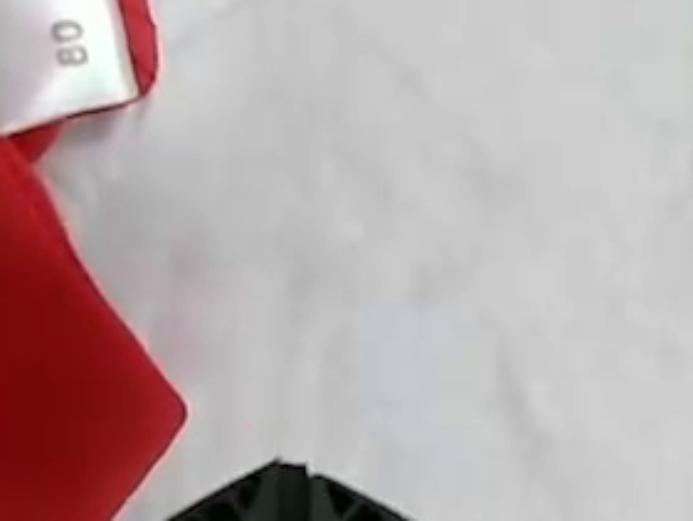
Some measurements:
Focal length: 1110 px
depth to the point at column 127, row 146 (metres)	0.163
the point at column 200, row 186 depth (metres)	0.170
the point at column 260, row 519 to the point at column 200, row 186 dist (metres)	0.066
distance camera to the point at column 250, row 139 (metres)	0.168
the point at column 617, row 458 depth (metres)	0.170
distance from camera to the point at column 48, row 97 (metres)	0.114
